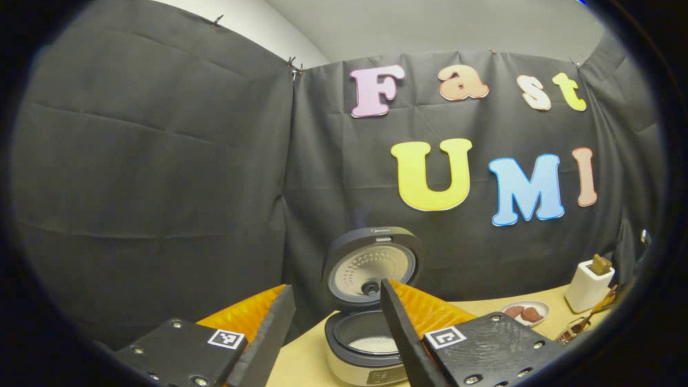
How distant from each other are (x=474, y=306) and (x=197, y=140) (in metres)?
1.303

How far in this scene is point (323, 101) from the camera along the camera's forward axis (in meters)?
1.119

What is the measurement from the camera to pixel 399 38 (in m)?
1.976

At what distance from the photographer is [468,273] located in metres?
0.733

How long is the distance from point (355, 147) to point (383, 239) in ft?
2.178

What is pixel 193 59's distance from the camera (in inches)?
23.84

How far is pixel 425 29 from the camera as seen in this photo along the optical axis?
1696mm

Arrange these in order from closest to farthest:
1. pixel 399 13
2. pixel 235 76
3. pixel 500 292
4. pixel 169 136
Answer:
pixel 169 136 < pixel 500 292 < pixel 235 76 < pixel 399 13

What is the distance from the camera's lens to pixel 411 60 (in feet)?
3.164

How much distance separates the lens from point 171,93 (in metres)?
0.550

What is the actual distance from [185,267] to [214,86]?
2.768 feet

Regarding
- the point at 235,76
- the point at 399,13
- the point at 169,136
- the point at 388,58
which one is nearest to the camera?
the point at 169,136

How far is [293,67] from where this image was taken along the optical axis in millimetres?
1234

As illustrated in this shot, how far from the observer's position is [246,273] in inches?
32.04

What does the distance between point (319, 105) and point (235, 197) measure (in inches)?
28.49

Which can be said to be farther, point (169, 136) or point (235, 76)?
point (235, 76)

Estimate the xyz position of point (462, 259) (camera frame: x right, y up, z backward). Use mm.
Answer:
(469, -307, -752)

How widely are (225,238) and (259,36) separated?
208.4 centimetres

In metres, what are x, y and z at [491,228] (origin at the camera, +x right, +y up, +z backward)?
(0.580, -0.173, -0.720)

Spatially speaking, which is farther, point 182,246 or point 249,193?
point 249,193

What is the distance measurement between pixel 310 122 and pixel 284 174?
348 millimetres

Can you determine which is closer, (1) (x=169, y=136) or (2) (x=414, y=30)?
(1) (x=169, y=136)

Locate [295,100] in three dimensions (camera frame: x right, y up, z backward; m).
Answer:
(-0.292, 0.624, -1.181)
